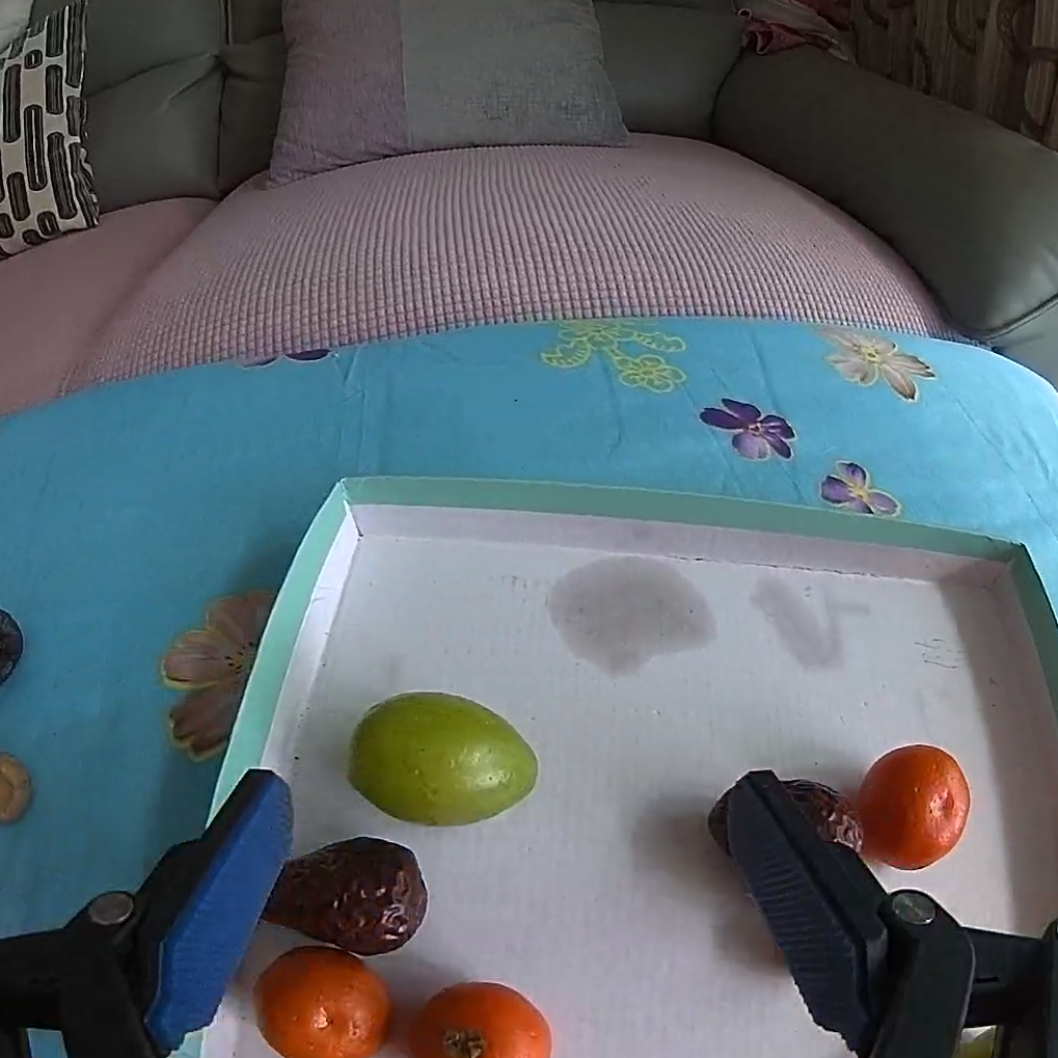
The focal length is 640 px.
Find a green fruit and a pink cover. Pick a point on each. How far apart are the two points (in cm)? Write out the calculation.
Green fruit: at (431, 758), depth ≈ 16.5 cm
Pink cover: at (396, 247), depth ≈ 42.0 cm
Gap across the image ≈ 31.8 cm
Depth gap = 42.0 - 16.5 = 25.5 cm
Distance = sqrt(gap across the image^2 + depth gap^2) = sqrt(31.8^2 + 25.5^2) = 40.8 cm
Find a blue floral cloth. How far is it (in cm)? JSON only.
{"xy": [136, 519], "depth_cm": 27.2}
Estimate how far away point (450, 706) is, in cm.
17.5
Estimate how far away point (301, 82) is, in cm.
52.2
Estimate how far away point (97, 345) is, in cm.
42.6
